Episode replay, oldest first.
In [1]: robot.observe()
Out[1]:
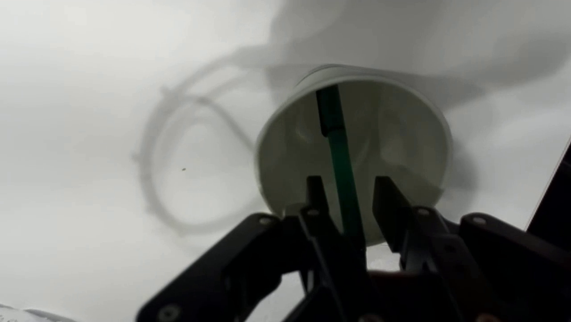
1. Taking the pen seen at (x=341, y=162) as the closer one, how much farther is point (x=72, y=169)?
Approximately 9.3 centimetres.
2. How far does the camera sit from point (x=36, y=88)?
Roughly 23.9 centimetres.
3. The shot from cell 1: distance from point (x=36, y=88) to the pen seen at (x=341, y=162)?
Looks like 22.8 centimetres.
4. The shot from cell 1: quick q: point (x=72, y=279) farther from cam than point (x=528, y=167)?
Yes.
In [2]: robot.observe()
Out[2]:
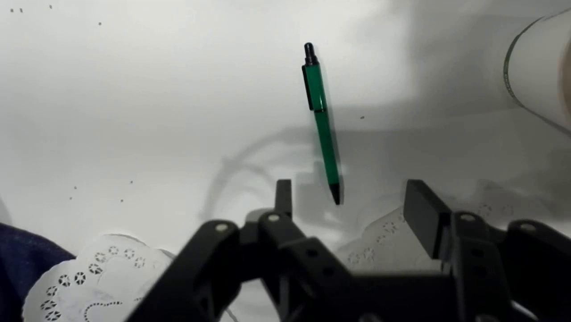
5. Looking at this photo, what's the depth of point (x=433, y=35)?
It's roughly 24.2 centimetres from the lens.
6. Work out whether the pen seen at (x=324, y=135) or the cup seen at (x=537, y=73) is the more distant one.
The farther one is the pen.
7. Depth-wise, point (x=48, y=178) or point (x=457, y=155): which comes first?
Point (x=457, y=155), it seems.
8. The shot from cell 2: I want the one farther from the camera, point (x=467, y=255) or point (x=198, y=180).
Looks like point (x=198, y=180).
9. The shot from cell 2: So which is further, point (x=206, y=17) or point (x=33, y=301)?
My answer is point (x=33, y=301).
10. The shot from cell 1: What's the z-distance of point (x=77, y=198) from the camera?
Somewhere near 28.2 centimetres.
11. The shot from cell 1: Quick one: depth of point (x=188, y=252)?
Around 30.7 centimetres.
